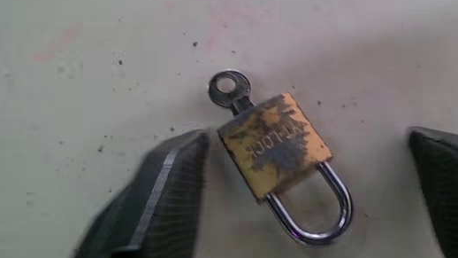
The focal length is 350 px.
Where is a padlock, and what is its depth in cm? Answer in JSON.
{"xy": [276, 148], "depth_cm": 9.5}
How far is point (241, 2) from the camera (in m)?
0.125
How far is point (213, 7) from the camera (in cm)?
12.5
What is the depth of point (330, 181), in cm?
9.3
